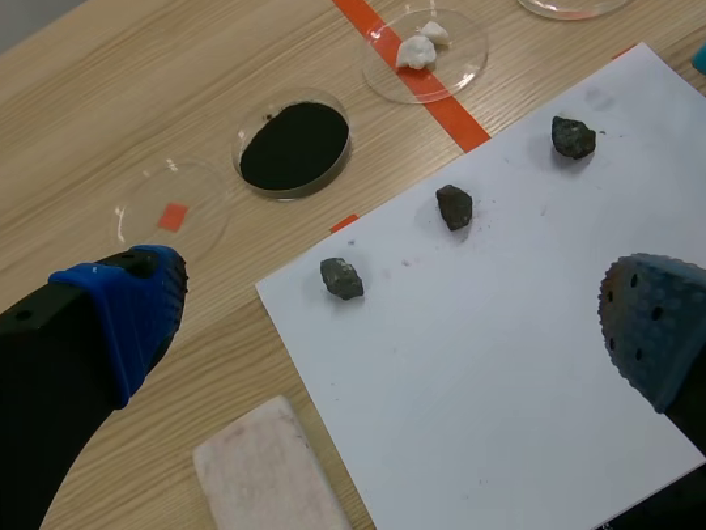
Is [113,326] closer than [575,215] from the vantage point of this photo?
Yes

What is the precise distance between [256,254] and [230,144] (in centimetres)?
9.9

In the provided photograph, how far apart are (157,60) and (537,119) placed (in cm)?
32.3

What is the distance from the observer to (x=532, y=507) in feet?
0.83

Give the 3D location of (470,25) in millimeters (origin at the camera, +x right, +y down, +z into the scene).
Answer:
(86, -177, 383)

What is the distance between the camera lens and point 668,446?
25.2 centimetres

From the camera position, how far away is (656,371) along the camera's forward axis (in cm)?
9.1

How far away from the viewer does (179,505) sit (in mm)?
290

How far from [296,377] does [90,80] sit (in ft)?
1.13

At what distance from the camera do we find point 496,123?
0.34 metres

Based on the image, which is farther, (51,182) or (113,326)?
(51,182)

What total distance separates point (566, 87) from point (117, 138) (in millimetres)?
346

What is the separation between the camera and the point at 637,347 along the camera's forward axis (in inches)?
3.80

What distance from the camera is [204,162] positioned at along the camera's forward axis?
0.39 metres

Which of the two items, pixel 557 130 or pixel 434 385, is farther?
pixel 557 130

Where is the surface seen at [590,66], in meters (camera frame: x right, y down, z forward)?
(0.158, -0.133, 0.347)

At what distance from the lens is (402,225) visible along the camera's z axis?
0.33 metres

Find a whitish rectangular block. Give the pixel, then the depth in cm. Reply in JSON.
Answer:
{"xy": [272, 495], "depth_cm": 27.1}
